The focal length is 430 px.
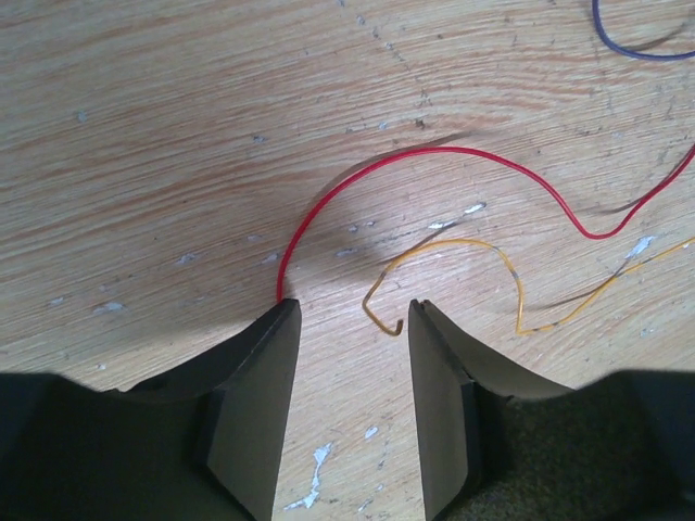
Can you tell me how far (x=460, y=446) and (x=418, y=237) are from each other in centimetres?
9.5

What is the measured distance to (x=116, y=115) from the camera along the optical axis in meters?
0.111

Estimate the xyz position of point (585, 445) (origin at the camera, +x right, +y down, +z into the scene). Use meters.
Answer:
(0.024, 0.018, 0.042)

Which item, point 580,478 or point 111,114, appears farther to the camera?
point 111,114

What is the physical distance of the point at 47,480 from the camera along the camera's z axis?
0.035 m

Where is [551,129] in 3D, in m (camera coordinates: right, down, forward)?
(0.077, -0.050, 0.161)

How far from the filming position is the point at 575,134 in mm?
166

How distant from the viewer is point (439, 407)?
94mm

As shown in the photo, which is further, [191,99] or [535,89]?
[535,89]

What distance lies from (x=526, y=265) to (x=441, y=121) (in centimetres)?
8.0

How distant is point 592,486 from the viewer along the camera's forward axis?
0.136 ft

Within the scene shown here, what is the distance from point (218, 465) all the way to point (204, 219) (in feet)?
0.266

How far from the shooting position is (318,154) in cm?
13.4

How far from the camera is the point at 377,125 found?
0.137 meters

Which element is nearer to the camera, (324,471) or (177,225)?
(177,225)

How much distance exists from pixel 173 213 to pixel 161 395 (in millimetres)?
75

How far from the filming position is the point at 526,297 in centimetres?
19.5
